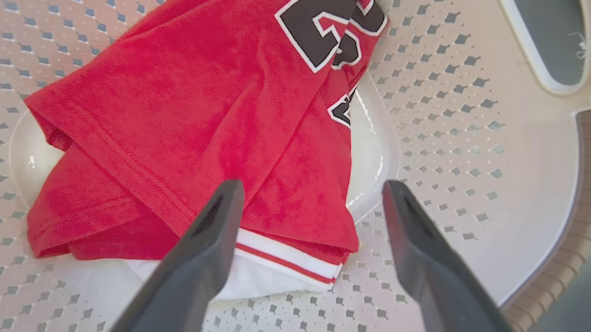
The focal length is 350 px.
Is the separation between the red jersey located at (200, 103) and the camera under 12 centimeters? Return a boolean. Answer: false
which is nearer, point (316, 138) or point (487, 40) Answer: Point (487, 40) is closest.
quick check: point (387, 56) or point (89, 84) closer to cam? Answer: I'd say point (89, 84).
